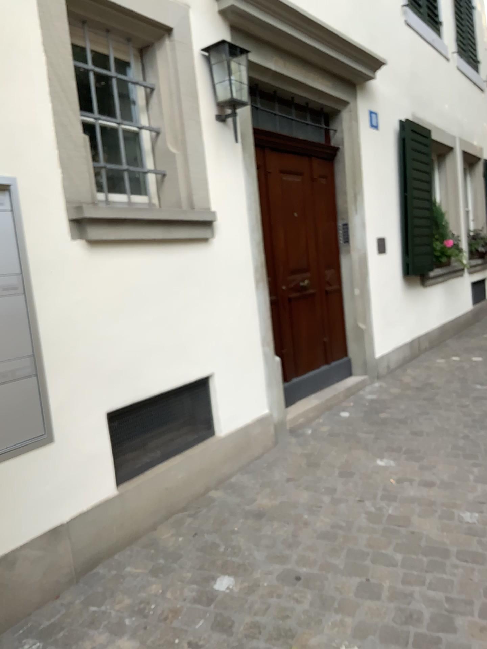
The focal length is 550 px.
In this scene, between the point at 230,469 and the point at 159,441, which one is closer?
the point at 159,441

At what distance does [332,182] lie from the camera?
15.3ft

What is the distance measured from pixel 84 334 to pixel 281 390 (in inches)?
79.2

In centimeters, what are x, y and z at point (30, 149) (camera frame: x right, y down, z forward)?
(-84, -66, 216)

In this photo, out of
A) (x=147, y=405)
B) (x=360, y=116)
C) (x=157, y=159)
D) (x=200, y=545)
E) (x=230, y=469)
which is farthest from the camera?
(x=360, y=116)

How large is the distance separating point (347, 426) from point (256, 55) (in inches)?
100

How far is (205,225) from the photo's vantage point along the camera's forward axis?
3041 mm

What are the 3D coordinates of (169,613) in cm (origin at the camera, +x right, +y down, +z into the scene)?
(-26, 106, 196)

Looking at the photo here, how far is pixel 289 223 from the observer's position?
4238mm

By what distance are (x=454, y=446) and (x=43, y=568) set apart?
2363mm

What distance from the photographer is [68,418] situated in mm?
2266

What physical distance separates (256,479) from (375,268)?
2.56 meters

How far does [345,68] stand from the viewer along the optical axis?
4.37 meters

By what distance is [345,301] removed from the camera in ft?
15.6

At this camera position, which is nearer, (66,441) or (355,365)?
(66,441)

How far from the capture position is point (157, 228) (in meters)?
2.72

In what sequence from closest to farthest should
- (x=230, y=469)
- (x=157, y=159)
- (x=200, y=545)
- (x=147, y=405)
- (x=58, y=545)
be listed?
(x=58, y=545)
(x=200, y=545)
(x=147, y=405)
(x=157, y=159)
(x=230, y=469)

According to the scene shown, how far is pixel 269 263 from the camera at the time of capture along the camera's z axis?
13.3 feet

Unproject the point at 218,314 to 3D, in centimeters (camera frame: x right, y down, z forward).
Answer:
(-14, -2, 318)

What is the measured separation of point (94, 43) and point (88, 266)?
46.3 inches

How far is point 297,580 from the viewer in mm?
2084

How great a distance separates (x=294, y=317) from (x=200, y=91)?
6.03 feet

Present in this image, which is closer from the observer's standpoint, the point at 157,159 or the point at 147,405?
the point at 147,405
